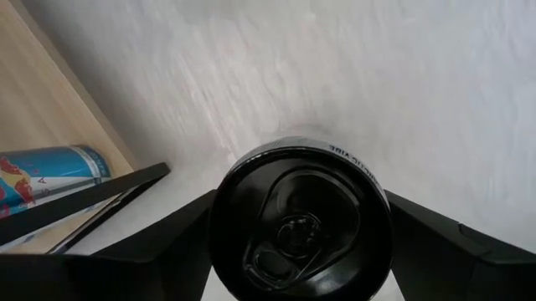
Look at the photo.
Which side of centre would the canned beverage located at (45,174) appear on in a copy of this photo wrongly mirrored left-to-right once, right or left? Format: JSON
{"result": "right"}
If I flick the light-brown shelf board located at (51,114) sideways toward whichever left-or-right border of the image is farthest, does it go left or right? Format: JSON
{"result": "right"}
